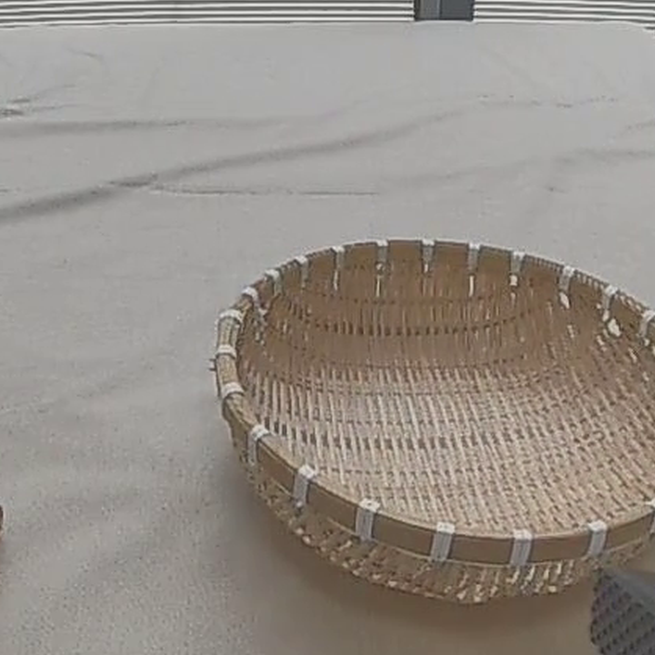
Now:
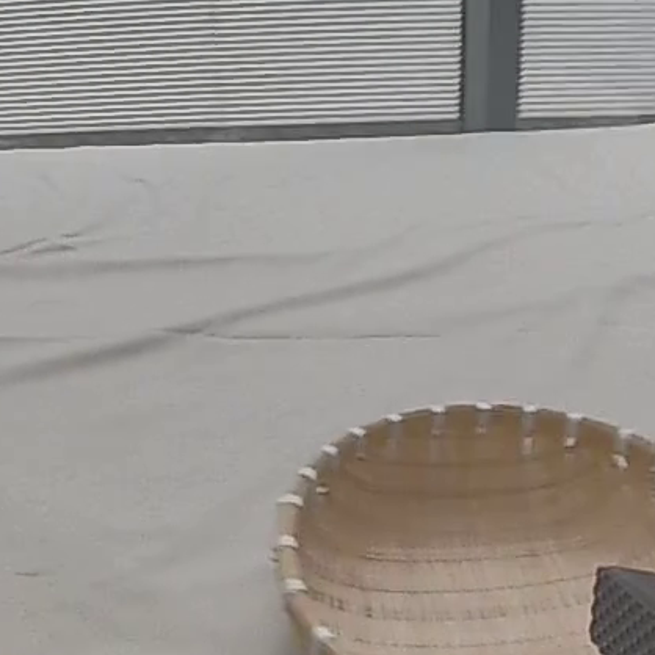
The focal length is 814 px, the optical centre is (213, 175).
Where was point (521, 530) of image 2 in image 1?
[463, 366]
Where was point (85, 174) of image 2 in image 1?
[35, 49]
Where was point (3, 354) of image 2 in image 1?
out of view
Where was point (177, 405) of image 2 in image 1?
[122, 250]
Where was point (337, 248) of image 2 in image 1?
[287, 115]
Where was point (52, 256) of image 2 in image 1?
[0, 120]
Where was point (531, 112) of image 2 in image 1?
[486, 4]
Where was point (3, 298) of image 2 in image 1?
out of view
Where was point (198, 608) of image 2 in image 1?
[137, 433]
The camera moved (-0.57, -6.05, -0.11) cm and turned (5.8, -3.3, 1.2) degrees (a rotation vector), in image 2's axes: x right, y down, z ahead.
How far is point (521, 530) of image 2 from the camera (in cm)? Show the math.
Same point in image 1: (463, 366)
Lens distortion: too large to triangulate
Depth by eye ≈ 49.8 cm
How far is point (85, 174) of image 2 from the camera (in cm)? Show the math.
Same point in image 1: (35, 49)
Lens distortion: small
Without the rotation = (35, 49) rotated by (-5.8, 3.3, -1.2) degrees = (83, 136)
Shift in y = 136 − 174 = -38 px
Pixels from centre = 136 − 175 = -39 px
Depth = (focal length × move down − pixels from centre × move ahead) ÷ shift = (814 × (-6.05) − (-39) × (-0.11)) ÷ (-38) = (-4924.7 − 4.29) ÷ (-38) = -4928.99 ÷ (-38) = 129.7 cm
